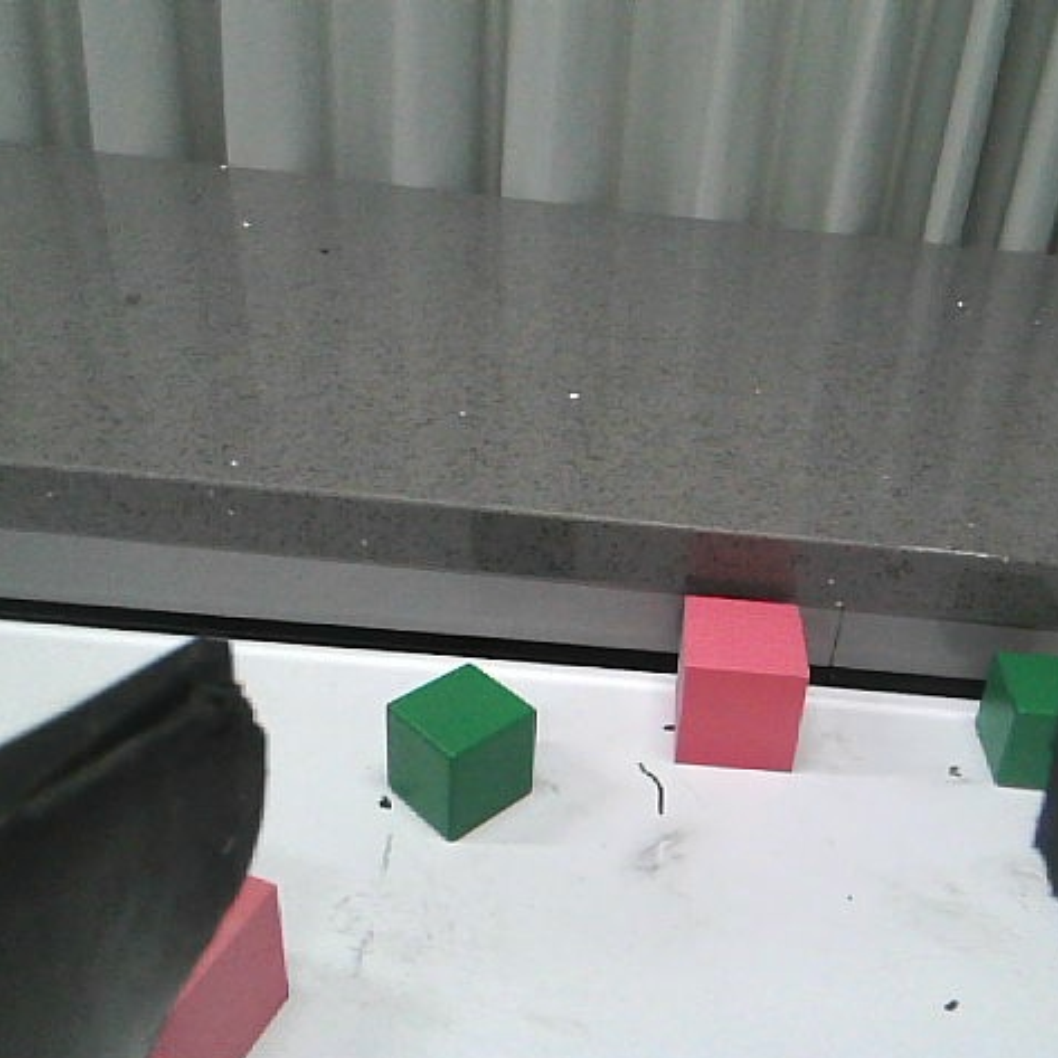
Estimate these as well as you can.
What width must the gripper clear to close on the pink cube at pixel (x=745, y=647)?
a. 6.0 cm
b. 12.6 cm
a
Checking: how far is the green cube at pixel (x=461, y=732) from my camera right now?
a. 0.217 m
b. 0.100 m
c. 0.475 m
c
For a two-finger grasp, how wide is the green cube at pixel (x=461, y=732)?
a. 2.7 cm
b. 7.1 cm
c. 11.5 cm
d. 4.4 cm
b
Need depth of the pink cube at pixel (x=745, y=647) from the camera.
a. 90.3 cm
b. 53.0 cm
b
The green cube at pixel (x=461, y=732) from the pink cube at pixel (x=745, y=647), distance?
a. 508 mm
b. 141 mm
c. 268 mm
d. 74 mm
b
